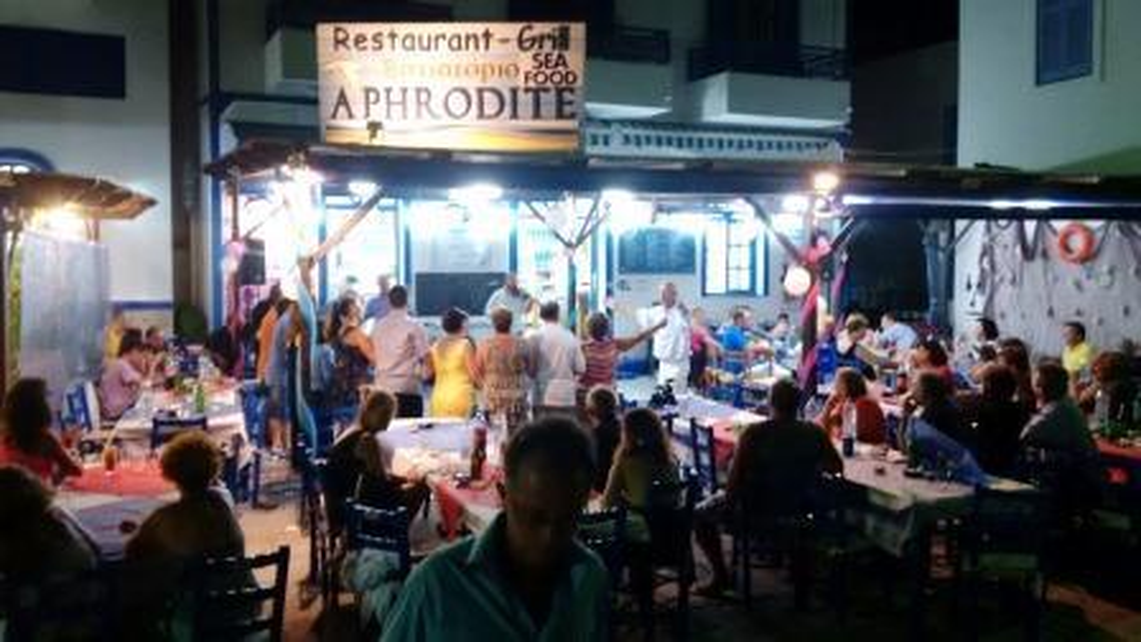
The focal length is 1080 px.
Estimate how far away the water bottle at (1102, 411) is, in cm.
920.7
